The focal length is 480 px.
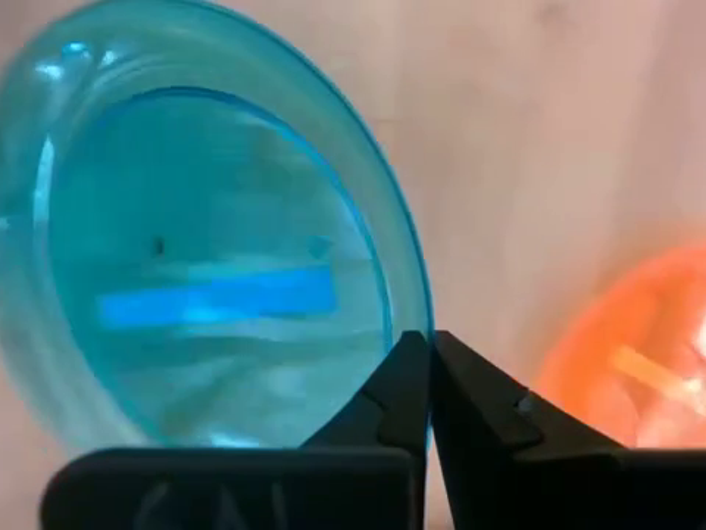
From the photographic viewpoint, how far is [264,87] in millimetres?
153

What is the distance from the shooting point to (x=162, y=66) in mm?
146

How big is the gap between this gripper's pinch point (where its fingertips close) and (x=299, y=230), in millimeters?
80

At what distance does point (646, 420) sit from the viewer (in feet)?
0.804

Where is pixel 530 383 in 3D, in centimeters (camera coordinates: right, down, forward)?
(8.4, 5.6, 22.4)

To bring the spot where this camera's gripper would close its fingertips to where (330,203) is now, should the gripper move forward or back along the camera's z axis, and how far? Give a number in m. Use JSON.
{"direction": "forward", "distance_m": 0.063}

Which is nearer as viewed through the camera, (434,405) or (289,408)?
(434,405)

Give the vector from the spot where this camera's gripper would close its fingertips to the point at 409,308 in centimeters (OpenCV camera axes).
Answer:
(0.7, -0.2, 8.5)

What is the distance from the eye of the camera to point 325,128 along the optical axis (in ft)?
0.526

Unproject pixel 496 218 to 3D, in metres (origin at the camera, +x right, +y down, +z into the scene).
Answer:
(0.055, -0.018, 0.183)

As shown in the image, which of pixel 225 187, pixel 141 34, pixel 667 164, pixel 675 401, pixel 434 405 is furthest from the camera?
pixel 675 401

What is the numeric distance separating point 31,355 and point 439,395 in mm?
160

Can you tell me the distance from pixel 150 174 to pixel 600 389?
0.720 ft

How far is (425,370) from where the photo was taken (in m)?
0.084

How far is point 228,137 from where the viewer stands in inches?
6.23

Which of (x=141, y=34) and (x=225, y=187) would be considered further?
(x=225, y=187)

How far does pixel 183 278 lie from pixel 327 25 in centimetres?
9.7

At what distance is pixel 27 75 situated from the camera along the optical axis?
5.55 inches

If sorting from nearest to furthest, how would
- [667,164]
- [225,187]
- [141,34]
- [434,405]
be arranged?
[434,405] → [141,34] → [225,187] → [667,164]

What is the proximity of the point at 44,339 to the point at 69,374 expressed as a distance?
0.68 inches

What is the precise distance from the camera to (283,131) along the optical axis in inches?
6.27

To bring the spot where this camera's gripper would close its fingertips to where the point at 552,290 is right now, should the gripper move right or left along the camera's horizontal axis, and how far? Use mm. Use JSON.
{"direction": "right", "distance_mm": 69}

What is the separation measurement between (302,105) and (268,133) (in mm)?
14

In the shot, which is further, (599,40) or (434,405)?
(599,40)

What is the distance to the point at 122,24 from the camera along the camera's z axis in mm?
139

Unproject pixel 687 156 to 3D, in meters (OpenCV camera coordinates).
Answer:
(0.133, -0.043, 0.184)

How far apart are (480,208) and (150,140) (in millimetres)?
116
